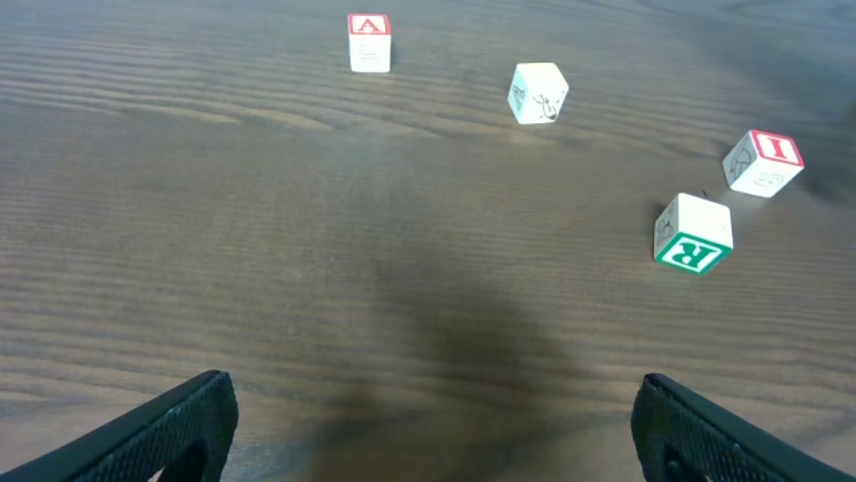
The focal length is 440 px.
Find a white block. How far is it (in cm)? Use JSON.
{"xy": [539, 86], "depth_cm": 29.6}
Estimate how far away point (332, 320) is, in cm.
21.4
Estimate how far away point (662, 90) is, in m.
0.362
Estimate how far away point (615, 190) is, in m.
0.287
